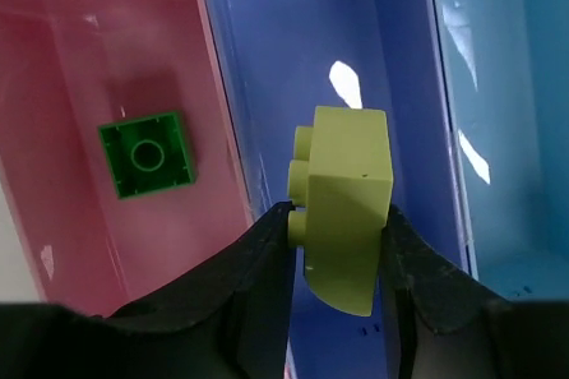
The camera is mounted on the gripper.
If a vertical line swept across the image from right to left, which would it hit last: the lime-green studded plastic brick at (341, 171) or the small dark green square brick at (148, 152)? the small dark green square brick
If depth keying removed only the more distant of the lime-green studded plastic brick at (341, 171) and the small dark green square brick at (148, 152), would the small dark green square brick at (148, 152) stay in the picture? no
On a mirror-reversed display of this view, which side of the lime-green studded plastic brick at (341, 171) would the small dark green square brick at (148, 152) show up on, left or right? right
